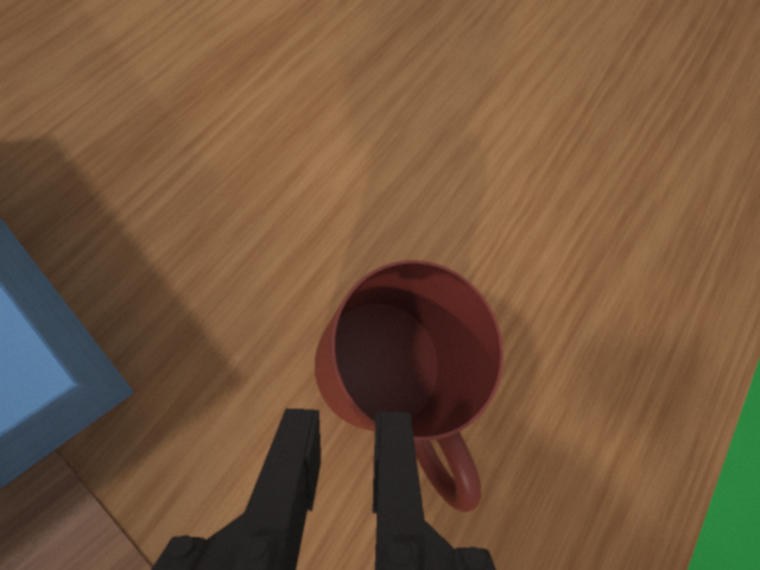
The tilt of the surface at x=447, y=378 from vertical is 1°.
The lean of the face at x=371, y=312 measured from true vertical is 90°.
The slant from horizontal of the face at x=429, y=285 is 89°.
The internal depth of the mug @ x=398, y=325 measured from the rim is 7.1cm.
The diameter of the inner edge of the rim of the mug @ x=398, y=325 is 6.8cm.
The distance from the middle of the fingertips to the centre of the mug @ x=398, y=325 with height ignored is 4.6cm.
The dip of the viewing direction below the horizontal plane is 70°.
